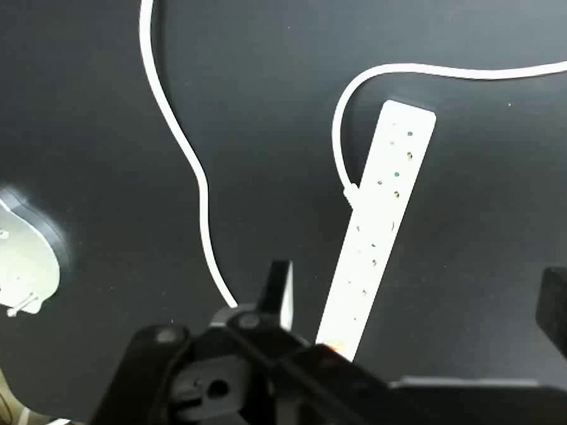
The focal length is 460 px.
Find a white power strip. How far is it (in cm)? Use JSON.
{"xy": [405, 124], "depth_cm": 44.1}
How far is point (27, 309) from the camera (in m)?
0.670
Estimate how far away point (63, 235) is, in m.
0.609
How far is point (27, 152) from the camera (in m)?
0.562
